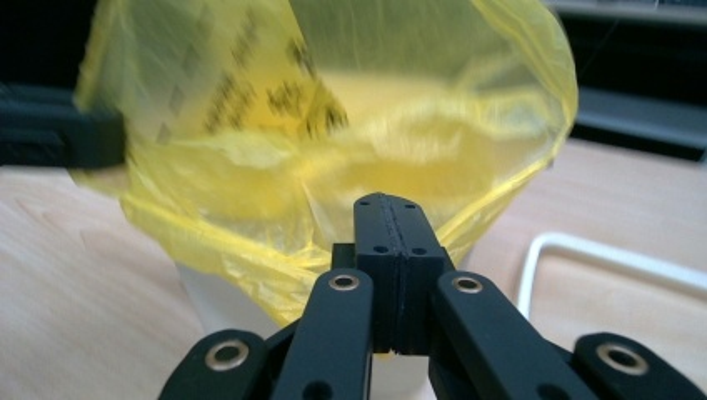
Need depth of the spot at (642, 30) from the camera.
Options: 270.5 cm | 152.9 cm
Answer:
152.9 cm
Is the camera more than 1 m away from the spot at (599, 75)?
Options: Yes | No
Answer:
Yes
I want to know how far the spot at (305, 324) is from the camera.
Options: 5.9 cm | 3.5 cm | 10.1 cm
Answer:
5.9 cm
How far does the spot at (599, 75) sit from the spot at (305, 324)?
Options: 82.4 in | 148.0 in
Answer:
82.4 in
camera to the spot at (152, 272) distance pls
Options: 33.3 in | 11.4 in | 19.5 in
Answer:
11.4 in
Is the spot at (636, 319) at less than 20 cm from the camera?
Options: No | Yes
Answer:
No
